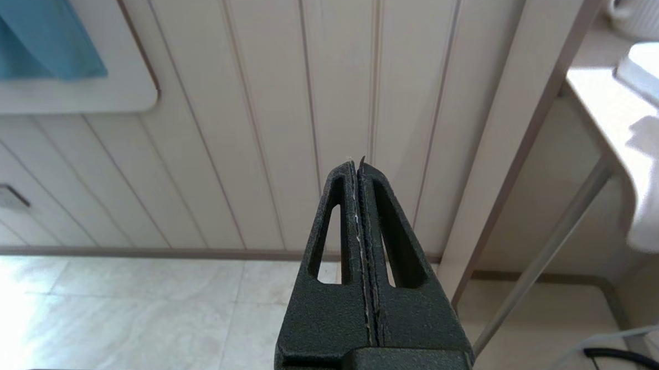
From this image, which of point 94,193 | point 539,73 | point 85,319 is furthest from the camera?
point 85,319

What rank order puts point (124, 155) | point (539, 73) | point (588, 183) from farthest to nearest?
point (124, 155), point (539, 73), point (588, 183)

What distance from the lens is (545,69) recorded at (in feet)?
1.44

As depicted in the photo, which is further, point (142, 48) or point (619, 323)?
point (619, 323)

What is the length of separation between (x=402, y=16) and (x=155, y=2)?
1.273 feet

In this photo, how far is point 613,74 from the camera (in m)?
0.42

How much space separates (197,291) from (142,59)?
25.76 inches

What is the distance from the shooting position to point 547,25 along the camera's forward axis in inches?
17.36

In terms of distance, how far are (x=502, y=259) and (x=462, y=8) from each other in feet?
2.27

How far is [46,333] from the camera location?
977mm

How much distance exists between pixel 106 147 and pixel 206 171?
22.0 centimetres

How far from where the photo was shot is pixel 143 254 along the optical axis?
3.559 feet

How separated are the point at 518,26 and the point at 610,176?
0.29 meters

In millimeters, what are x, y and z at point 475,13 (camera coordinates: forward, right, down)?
(555, 224, -264)

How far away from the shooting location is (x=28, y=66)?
61.7 centimetres

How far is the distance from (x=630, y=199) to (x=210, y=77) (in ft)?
2.04

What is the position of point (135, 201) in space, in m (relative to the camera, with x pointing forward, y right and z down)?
(0.915, -0.501, 0.042)

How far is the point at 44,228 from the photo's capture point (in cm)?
103.0

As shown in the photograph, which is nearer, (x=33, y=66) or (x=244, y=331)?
(x=33, y=66)

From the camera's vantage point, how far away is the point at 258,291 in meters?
1.00

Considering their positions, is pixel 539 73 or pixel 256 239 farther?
pixel 256 239

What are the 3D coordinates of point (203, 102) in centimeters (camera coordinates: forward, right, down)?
(69.1, -24.4, -16.0)

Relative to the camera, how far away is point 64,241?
3.530 ft
